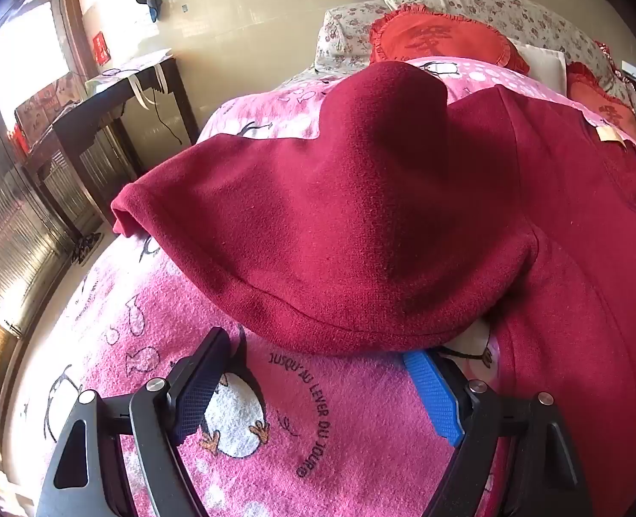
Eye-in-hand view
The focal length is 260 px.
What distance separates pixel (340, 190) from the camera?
About 93 millimeters.
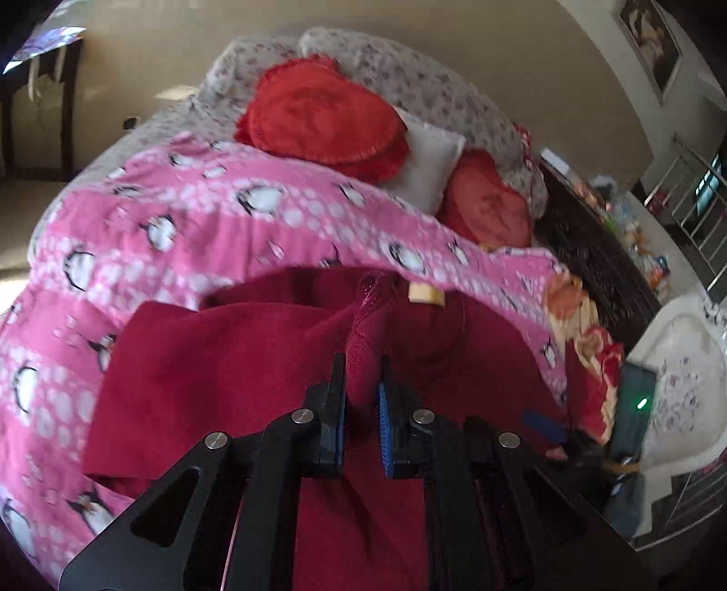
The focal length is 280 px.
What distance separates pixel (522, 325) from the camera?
About 376 millimeters.
